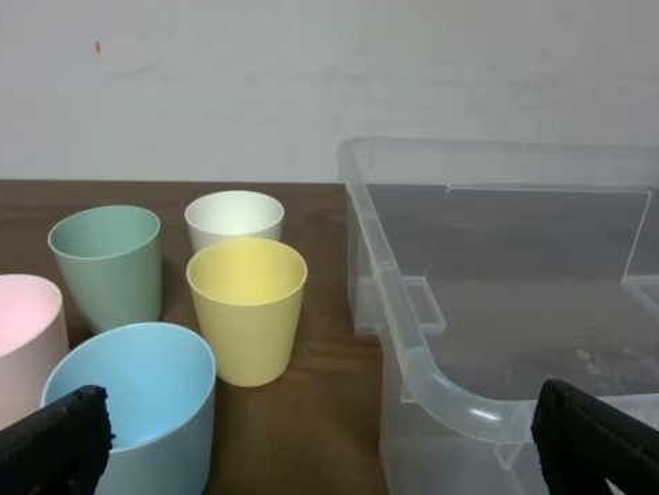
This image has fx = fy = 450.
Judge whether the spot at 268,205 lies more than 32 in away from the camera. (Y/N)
N
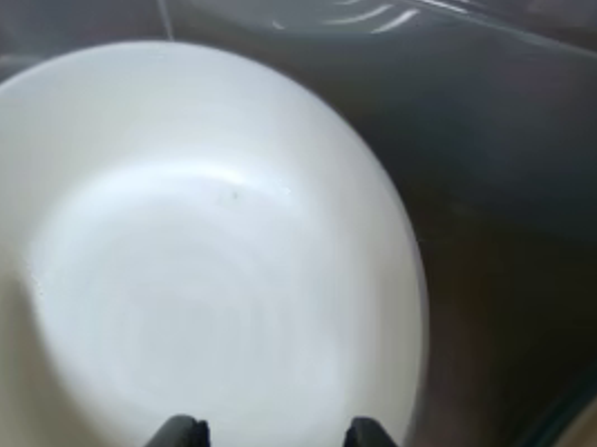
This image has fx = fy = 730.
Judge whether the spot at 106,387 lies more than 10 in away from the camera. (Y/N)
N
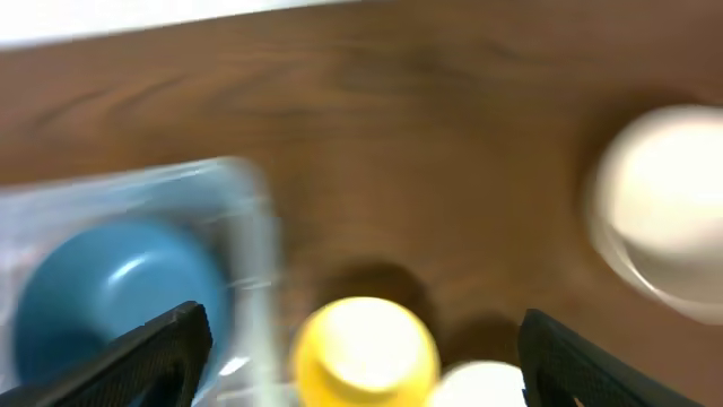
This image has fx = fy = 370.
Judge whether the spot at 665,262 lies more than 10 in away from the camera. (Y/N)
Y
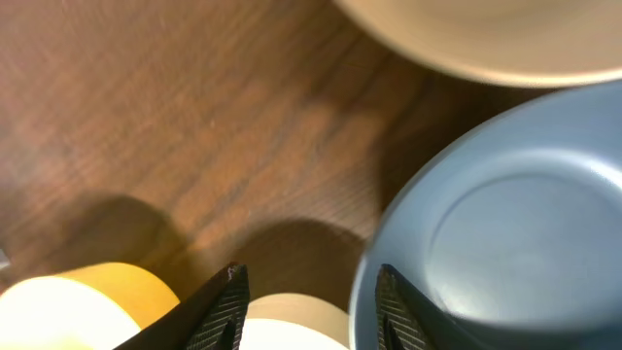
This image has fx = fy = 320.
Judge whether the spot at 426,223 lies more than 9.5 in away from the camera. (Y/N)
N
